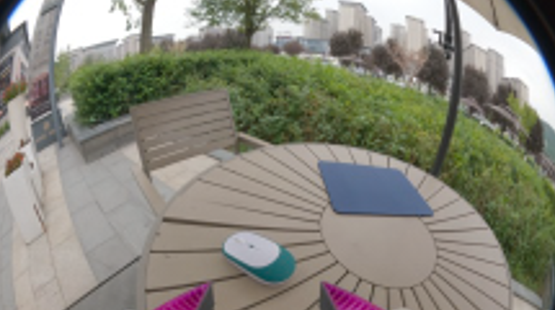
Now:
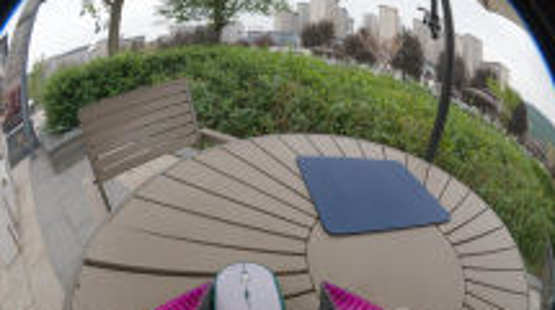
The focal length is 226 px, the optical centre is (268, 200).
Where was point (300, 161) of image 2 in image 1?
[321, 164]
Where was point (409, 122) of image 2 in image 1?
[424, 137]
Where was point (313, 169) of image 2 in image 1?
[330, 170]
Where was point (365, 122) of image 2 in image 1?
[384, 135]
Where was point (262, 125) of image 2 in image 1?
[290, 132]
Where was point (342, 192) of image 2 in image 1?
[348, 188]
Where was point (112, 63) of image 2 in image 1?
[146, 62]
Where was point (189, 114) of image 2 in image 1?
[228, 120]
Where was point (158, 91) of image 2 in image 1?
[201, 97]
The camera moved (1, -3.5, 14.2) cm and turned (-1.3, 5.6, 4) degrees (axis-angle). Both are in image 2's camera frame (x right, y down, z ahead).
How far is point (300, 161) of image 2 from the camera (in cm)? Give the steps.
In image 1: (321, 164)
Lens distortion: small
Corrected for the turn = (321, 164) rotated by (1.3, -5.6, -4) degrees = (296, 157)
Disparity in x = 296 - 300 = -4 px, too small to triangulate
Depth by eye ~ 40.9 cm
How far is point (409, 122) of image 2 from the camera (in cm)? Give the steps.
In image 1: (424, 137)
Lens distortion: too large to triangulate
Depth by eye ~ 122.6 cm
